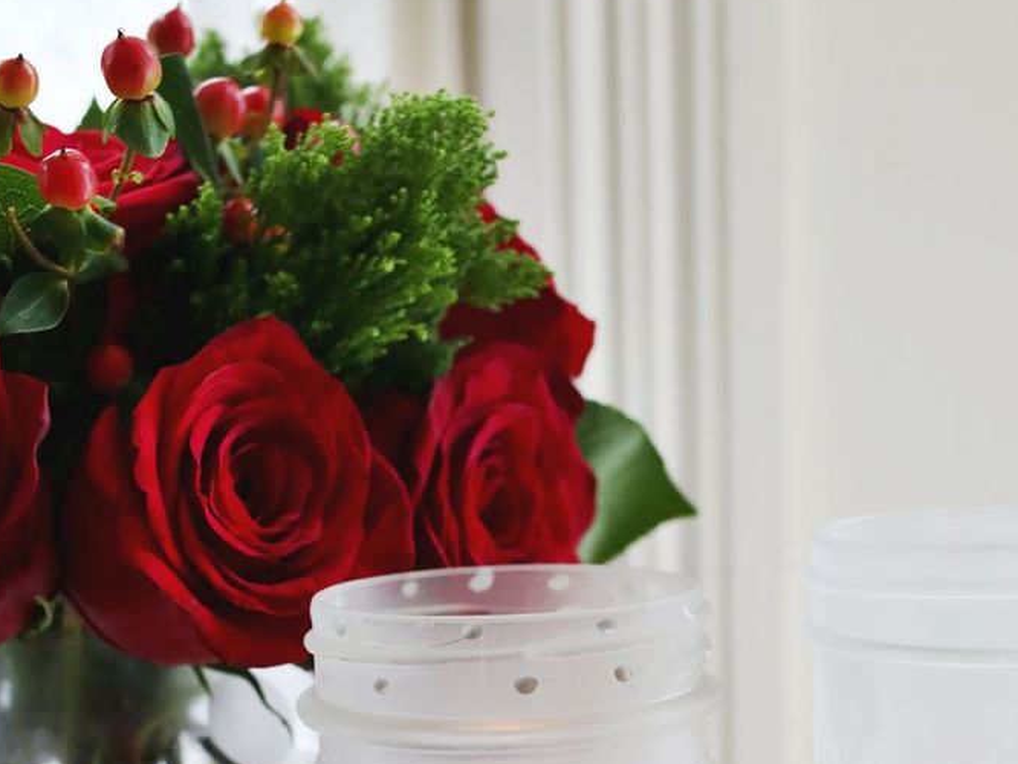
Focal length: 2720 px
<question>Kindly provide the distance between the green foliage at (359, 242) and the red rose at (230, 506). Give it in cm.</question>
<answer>6.2</answer>
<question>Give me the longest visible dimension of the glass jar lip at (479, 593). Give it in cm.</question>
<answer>7.4</answer>
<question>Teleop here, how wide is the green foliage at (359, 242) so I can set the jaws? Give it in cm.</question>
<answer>6.9</answer>
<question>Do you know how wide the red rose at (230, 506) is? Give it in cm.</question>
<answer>6.8</answer>
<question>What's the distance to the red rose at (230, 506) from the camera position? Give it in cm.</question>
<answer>52.7</answer>
